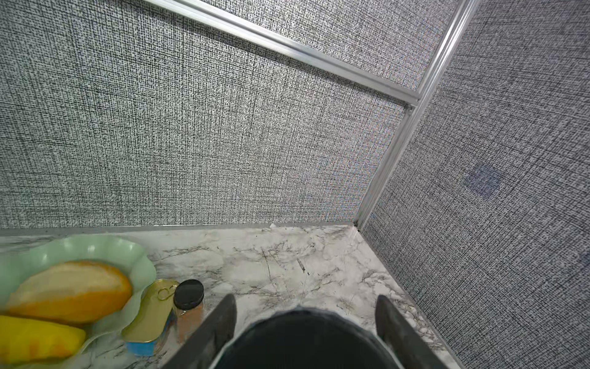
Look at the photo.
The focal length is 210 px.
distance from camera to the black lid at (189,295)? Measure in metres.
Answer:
Approximately 0.322 metres.
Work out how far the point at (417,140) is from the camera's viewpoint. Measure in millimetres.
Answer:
Its depth is about 663 millimetres.
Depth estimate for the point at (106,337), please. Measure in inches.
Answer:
13.0 inches.
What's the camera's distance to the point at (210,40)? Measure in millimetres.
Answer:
Somewhere near 414 millimetres.
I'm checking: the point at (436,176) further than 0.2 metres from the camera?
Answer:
yes
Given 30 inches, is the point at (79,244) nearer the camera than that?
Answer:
yes
